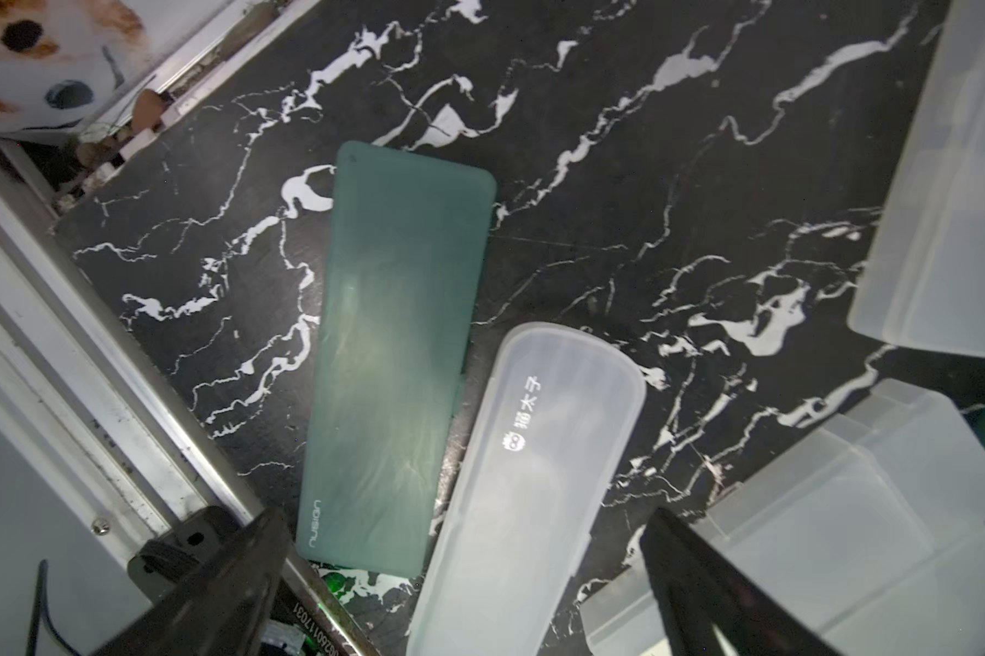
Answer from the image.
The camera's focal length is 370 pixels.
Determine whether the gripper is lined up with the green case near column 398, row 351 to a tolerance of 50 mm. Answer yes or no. Yes.
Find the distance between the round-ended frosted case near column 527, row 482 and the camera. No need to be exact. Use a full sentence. The z-distance from the camera to the round-ended frosted case near column 527, row 482 is 189 mm.
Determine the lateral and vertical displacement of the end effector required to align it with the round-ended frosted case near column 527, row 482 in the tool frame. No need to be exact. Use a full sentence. The sideways and vertical offset from the gripper's axis to the round-ended frosted case near column 527, row 482 is 31 mm to the right and 68 mm down.
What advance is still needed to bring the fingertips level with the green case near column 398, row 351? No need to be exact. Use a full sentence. The axial distance from the jaws to the green case near column 398, row 351 is 84 mm.
